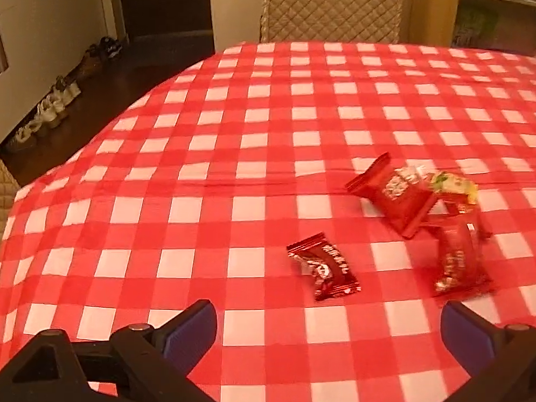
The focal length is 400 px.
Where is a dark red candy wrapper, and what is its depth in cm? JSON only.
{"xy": [335, 279], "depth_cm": 27.3}
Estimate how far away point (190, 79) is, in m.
0.524
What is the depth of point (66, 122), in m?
1.866
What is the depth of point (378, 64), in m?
0.584
